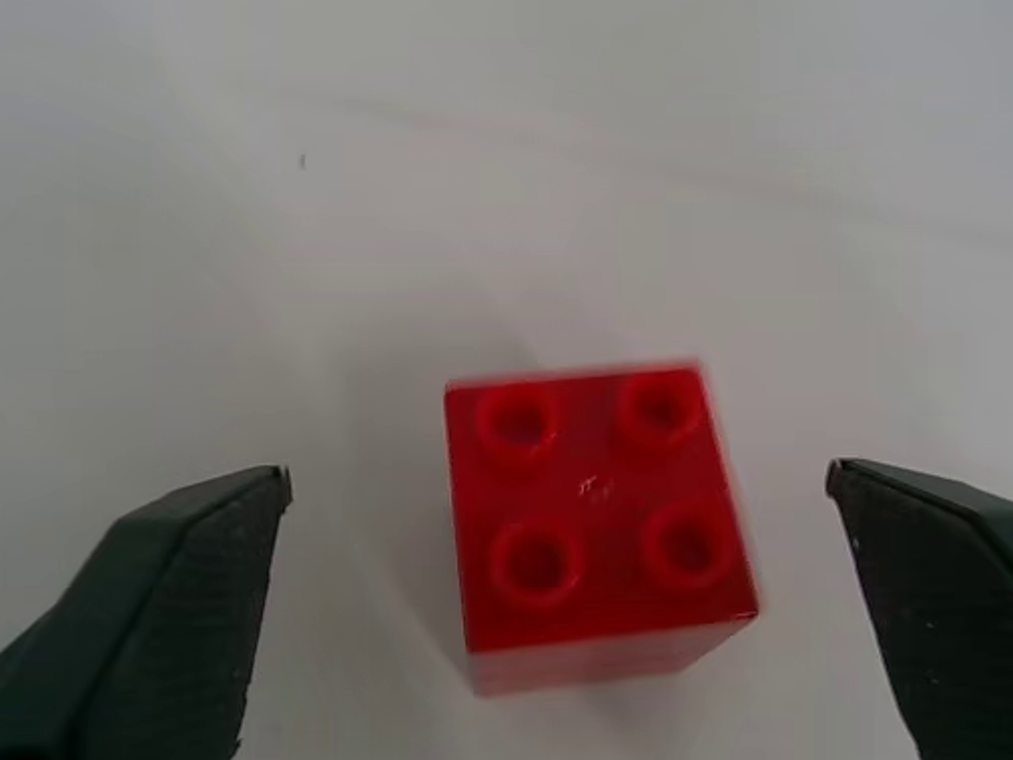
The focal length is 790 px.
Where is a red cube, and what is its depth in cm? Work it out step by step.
Pixel: (602, 558)
Edge pixels: (457, 540), (735, 512)
Apparent size = sqrt((735 - 457)^2 + (540 - 512)^2) = 279 px
Actual size ≈ 3.5 cm
Distance from the camera = focal length * actual size / apparent size = 790 * 3.5 / 279 = 9.9 cm
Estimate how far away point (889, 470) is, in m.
0.094
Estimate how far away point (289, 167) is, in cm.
17.1
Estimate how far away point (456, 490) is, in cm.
10.0
